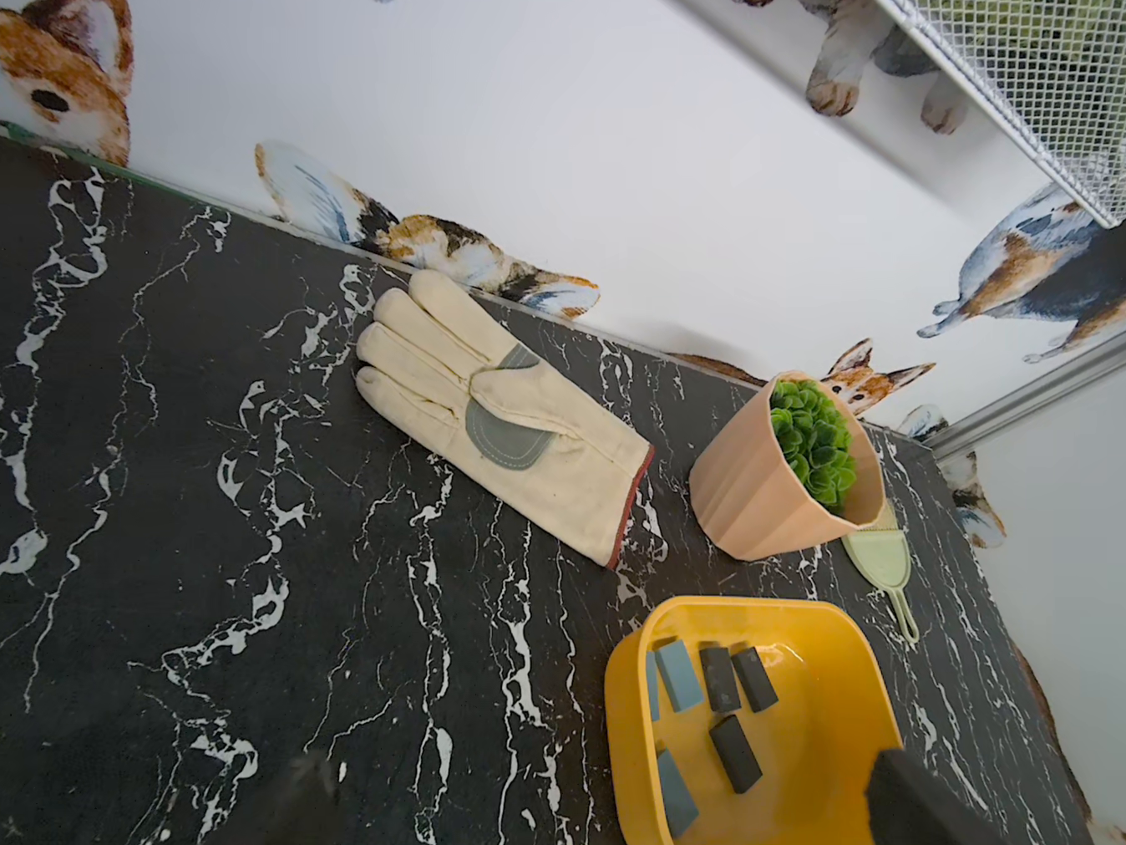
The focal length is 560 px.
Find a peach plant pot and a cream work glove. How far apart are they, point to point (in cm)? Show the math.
Peach plant pot: pixel (756, 509), depth ~ 44.6 cm
Cream work glove: pixel (450, 380), depth ~ 42.4 cm
Gap in the image plane ~ 25.5 cm
Depth gap = 44.6 - 42.4 = 2.2 cm
Distance = sqrt(gap in the image plane**2 + depth gap**2) = sqrt(25.5**2 + 2.2**2) = 25.6 cm
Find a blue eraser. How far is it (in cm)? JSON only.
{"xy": [672, 655], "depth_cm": 42.2}
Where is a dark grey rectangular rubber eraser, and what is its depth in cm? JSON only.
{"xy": [739, 763], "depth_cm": 41.2}
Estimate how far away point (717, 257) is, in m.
0.53
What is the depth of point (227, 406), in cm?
34.2
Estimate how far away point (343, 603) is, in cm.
33.0
